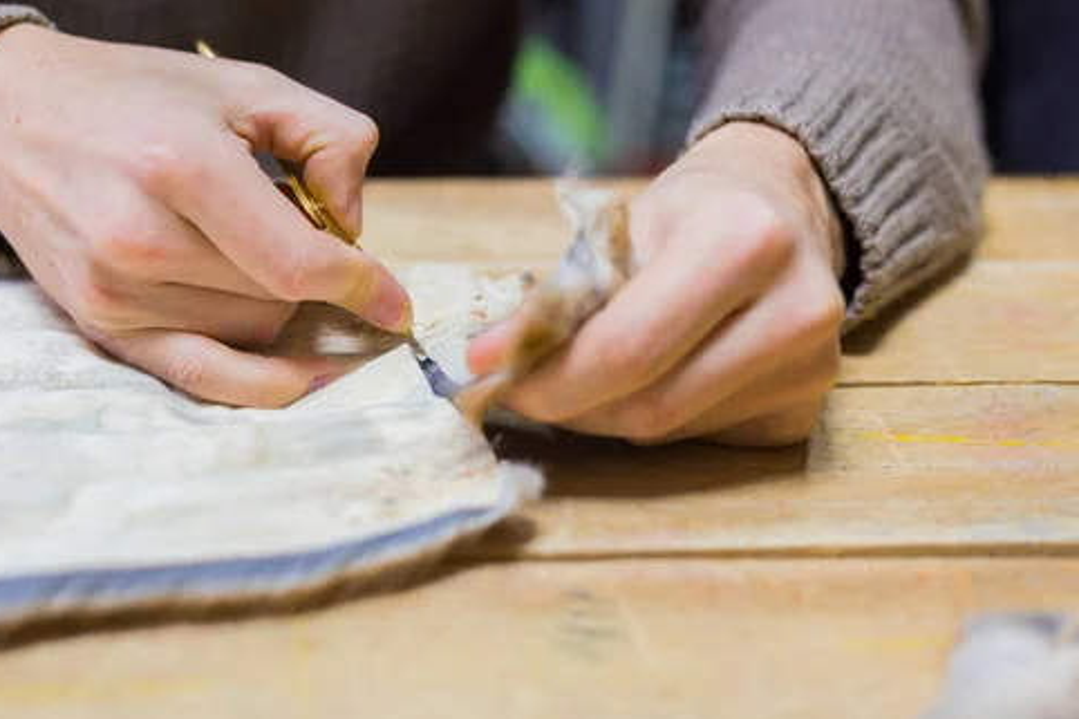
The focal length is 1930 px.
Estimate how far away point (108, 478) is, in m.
0.497
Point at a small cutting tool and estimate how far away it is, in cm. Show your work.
Location: (341, 234)
Endpoints: (198, 41), (448, 399)
Size in pixels = sqrt((448 - 198)^2 + (399 - 41)^2) = 437 px
Actual size: about 12.5 cm
Depth = focal length * actual size / size in pixels = 1930 * 12.5 / 437 = 55.2 cm
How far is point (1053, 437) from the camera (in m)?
0.560
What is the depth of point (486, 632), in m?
0.472
